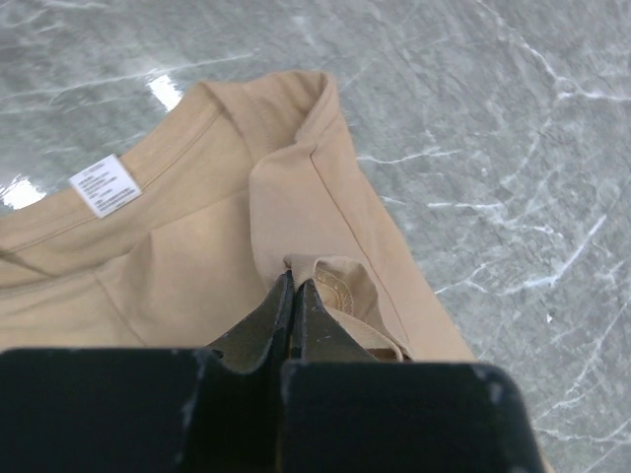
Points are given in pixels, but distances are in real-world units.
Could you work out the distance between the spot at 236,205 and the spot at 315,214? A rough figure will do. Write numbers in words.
Sixty millimetres
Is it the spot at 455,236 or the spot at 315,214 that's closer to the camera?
The spot at 315,214
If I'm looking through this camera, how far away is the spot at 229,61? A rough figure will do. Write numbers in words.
Two hundred sixty-four millimetres
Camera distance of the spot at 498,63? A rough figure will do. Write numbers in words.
Three hundred thirty-nine millimetres
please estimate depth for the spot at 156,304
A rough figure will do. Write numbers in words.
Two hundred sixty-seven millimetres
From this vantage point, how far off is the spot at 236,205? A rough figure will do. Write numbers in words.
Two hundred seventy-six millimetres
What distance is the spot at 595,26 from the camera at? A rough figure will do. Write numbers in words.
Three hundred seventy-three millimetres
